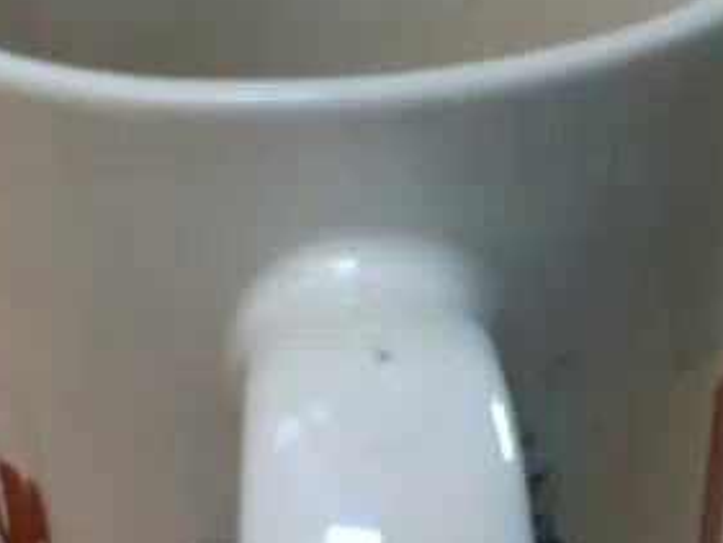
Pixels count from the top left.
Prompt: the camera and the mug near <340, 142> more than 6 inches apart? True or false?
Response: false

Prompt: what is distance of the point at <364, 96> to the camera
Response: 4.4 inches

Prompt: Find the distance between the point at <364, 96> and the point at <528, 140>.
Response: 0.5 inches

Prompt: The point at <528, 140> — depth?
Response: 4.6 inches

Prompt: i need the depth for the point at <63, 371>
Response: 5.0 inches

